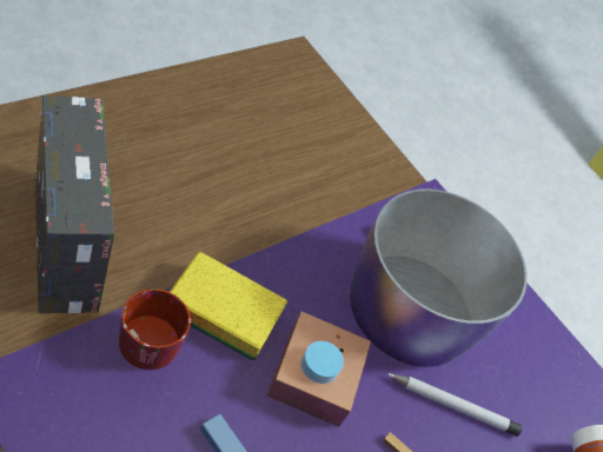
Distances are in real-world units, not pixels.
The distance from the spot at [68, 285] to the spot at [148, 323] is 0.08 meters.
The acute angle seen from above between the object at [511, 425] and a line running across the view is 17 degrees.
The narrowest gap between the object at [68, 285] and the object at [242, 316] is 0.06 meters.
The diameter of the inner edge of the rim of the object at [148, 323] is 0.06 meters.
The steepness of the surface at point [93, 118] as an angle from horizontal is 0 degrees.
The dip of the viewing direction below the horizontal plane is 48 degrees.
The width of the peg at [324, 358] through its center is 0.04 meters.
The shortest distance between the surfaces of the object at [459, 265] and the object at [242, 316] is 0.07 meters.
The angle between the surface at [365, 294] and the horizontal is 84 degrees.
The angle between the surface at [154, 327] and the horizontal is 0 degrees.
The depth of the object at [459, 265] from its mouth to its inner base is 0.10 meters.
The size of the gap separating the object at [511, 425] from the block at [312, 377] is 0.03 meters.
